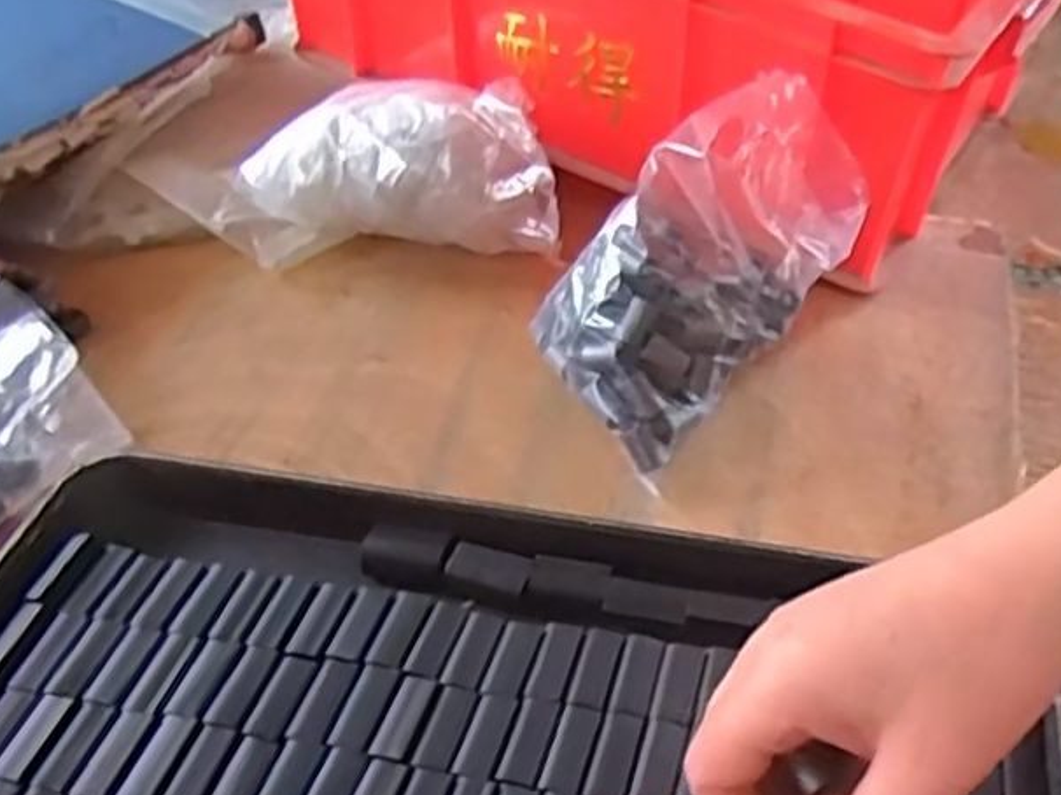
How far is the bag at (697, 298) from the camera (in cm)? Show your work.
Edge pixels: (828, 114), (571, 392)
Real size ≈ 16.4 cm
Size in pixels = √((828 − 571)² + (392 − 114)²) = 379 px
Focal length ≈ 1070 px
Distance = focal length × real size / size in pixels = 1070 × 16.4 / 379 = 46.3 cm
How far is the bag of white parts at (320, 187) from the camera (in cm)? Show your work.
Edge pixels: (137, 178), (547, 156)
Real size ≈ 21.7 cm
Size in pixels = √((547 − 137)² + (178 − 156)²) = 411 px
Distance = focal length × real size / size in pixels = 1070 × 21.7 / 411 = 56.5 cm
